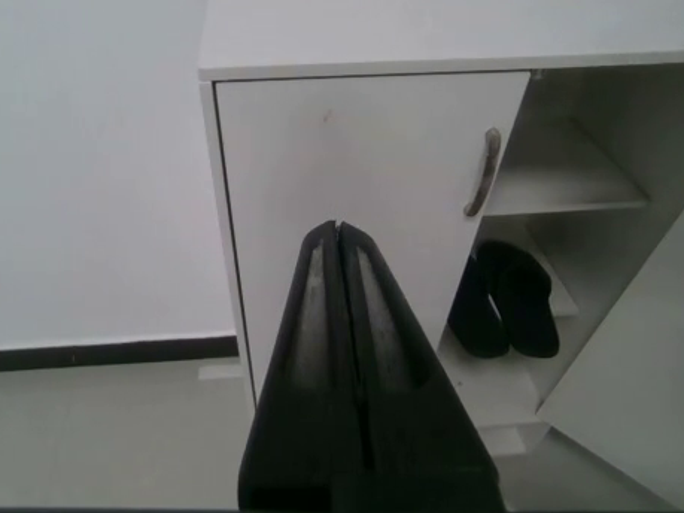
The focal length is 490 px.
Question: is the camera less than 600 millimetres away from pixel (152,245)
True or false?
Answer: False.

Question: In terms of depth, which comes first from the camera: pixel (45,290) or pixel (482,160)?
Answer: Pixel (482,160).

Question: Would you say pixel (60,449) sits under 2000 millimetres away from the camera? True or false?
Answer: True.

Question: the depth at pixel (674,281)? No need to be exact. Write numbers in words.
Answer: Five hundred eighty-two millimetres.

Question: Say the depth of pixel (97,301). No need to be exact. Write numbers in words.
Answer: Eight hundred fifty-two millimetres.

